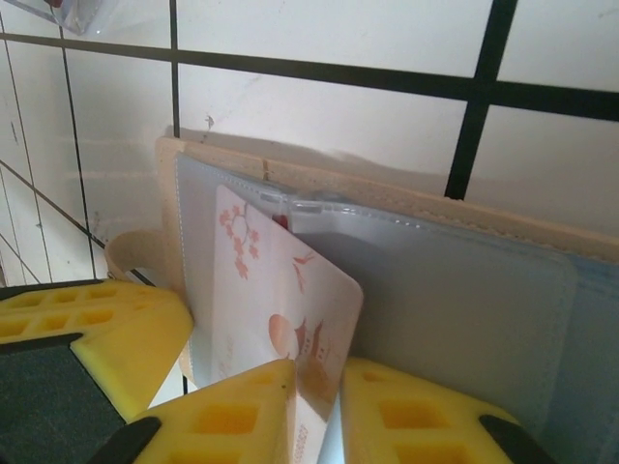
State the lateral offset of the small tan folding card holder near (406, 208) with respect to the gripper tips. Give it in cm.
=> Right by 1.8 centimetres.
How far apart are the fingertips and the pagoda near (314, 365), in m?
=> Around 0.006 metres.
